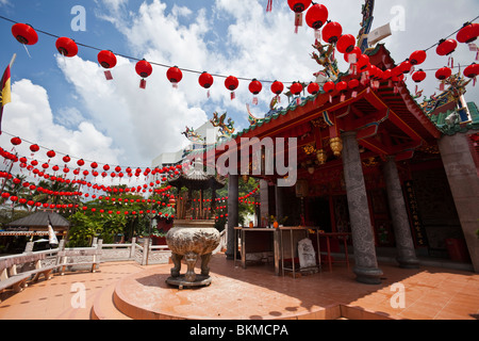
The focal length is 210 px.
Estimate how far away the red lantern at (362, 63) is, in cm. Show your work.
Endpoints: (362, 54), (362, 72)
Actual size ≈ 35.6 cm
Apparent size = 72 − 54 = 18 px
Distance from the camera = focal length × actual size ÷ apparent size = 210 × 35.6 ÷ 18 = 415.3 cm
